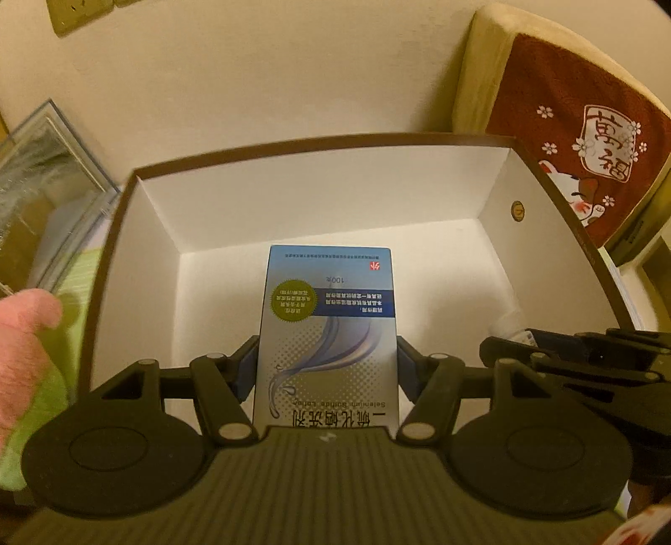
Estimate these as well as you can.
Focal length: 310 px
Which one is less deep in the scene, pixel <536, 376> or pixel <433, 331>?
pixel <536, 376>

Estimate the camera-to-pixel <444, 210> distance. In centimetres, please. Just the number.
31.3

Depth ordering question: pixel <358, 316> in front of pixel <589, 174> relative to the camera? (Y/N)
Y

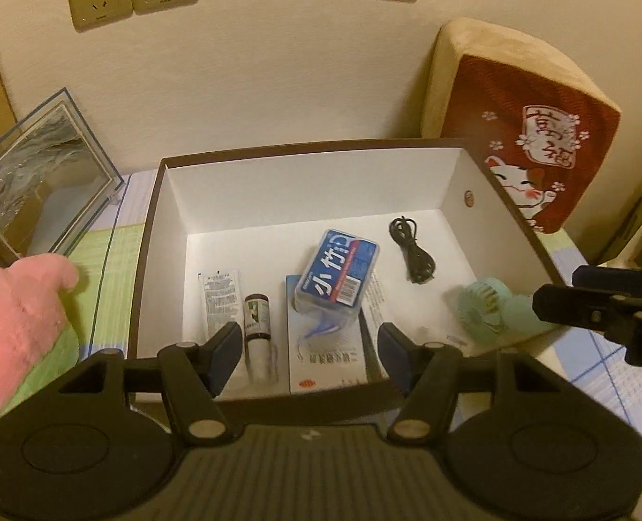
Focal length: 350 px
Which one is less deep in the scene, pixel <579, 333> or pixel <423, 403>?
pixel <423, 403>

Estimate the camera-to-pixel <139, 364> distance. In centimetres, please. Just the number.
8.7

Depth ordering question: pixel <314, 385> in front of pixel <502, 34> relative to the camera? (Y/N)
Y

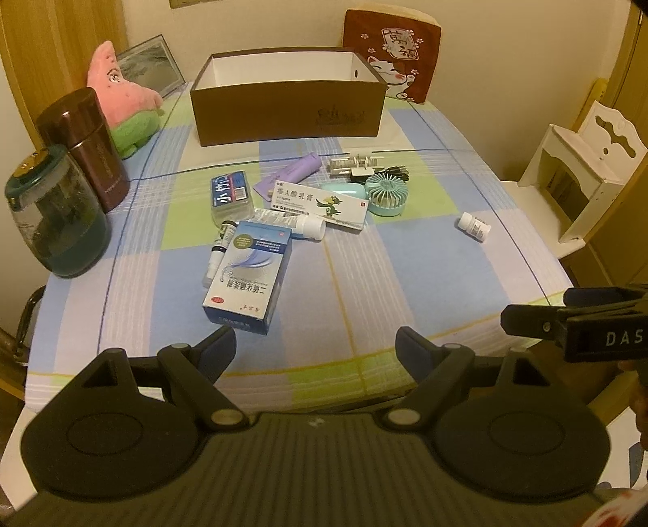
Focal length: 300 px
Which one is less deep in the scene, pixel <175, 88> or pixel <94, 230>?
pixel <94, 230>

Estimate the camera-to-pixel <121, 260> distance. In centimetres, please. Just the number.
35.5

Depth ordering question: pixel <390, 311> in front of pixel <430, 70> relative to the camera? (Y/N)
Y

